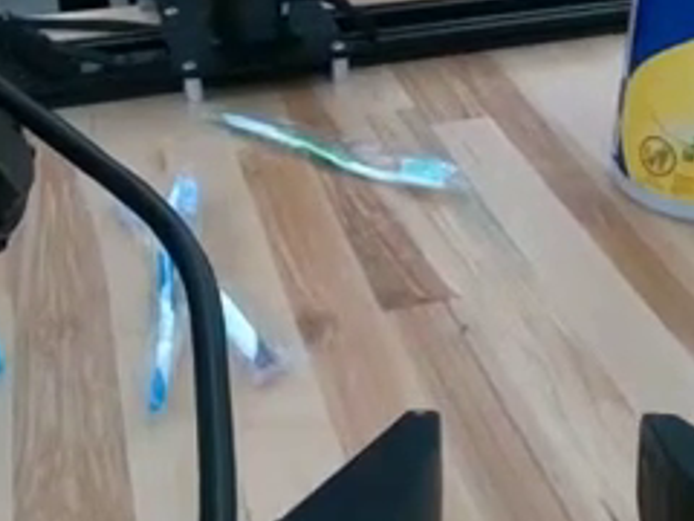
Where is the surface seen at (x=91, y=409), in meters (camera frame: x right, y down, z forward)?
(-0.114, 0.067, 0.435)

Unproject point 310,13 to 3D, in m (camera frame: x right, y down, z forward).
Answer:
(-0.025, -0.186, 0.723)

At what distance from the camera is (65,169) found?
616 mm

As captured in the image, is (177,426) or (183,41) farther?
(183,41)

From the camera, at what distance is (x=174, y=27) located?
723 millimetres

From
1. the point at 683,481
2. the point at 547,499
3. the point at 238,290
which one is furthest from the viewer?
the point at 238,290

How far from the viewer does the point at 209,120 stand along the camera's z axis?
2.169 feet

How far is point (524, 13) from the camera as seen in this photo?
30.18 inches

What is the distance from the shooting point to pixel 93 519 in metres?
0.383

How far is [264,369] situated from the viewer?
45.0cm

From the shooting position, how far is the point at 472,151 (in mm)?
613

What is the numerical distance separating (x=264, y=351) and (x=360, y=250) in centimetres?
9.6

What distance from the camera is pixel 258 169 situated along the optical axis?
1.989 ft

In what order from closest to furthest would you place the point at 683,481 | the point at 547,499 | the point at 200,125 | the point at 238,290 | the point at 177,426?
the point at 683,481 → the point at 547,499 → the point at 177,426 → the point at 238,290 → the point at 200,125

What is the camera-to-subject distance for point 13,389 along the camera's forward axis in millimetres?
449

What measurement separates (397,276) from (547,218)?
0.104 metres

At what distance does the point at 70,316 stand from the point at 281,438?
5.63 inches

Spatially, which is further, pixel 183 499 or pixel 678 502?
pixel 183 499

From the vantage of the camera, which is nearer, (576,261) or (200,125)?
(576,261)

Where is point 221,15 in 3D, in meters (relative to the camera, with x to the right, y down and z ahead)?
(-0.088, -0.175, 0.695)

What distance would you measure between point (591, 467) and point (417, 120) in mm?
326

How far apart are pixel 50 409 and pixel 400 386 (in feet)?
0.517

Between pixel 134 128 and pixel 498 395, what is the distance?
0.347 metres
